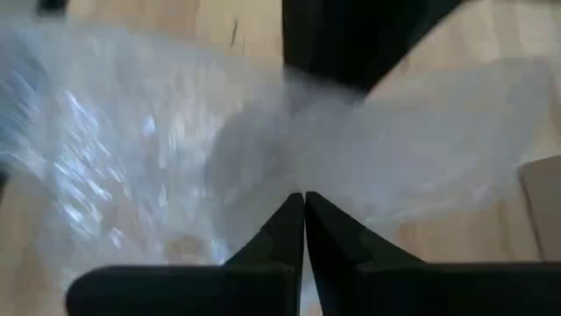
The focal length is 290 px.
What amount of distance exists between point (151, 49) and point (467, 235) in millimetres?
323

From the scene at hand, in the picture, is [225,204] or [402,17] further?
[225,204]

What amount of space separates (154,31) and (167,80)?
0.048m

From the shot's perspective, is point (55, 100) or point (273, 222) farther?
point (55, 100)

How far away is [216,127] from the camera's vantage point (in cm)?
22.7

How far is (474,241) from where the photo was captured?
0.261 meters

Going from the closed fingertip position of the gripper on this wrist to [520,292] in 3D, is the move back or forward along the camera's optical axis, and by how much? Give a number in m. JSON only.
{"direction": "back", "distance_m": 0.074}

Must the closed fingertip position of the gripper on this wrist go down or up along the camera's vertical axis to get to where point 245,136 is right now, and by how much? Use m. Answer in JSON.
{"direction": "up", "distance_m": 0.037}

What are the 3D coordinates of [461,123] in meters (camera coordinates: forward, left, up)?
(0.302, -0.193, 0.038)

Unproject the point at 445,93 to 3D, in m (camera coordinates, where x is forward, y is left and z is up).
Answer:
(0.309, -0.180, 0.072)

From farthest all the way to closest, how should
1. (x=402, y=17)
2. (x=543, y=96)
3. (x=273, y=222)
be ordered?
(x=543, y=96) > (x=402, y=17) > (x=273, y=222)

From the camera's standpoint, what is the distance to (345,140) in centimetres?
25.0

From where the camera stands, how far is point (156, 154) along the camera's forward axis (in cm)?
20.8

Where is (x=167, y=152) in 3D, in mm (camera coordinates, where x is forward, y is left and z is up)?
(211, 83, 5)

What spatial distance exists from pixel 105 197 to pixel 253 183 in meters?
0.102

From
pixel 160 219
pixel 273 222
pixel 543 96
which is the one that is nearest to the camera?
pixel 273 222

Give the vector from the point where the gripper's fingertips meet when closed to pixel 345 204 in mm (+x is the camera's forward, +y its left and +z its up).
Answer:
(129, -44, -19)

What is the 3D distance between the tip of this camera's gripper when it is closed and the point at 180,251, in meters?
0.126

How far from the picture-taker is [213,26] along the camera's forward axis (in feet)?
0.836

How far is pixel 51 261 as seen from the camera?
17.4 centimetres

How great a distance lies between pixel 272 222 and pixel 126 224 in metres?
0.154

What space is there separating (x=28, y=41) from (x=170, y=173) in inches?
5.69

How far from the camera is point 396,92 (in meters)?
0.289

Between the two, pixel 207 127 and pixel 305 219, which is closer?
pixel 305 219

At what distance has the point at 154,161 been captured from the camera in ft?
0.676

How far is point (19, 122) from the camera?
0.192 m

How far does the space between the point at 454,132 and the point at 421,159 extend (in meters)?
0.059
